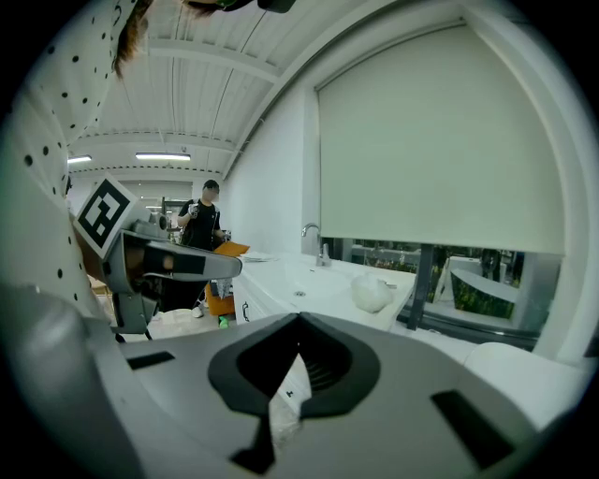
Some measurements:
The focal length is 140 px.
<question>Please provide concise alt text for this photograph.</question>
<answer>A wide-angle view from a gripper shows a bright white room with a sink beside a window and a person in the background.</answer>
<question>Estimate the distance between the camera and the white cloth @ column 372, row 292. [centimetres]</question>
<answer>about 35.7 centimetres</answer>
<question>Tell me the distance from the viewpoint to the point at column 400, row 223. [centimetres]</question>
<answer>about 66.5 centimetres</answer>
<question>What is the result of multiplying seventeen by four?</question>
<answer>Sixty-eight</answer>
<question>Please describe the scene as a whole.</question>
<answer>The photograph presents a white interior through a fisheye lens, with grey and black gripper parts in the foreground. A white counter with a sink and a metal faucet stands near a large window, and greenery is visible outside. A person in dark clothing and a cap stands in the background, while white fabric with black dots appears at the left.</answer>
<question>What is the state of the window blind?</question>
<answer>The blind is partly lowered, leaving the bottom of the window uncovered.</answer>
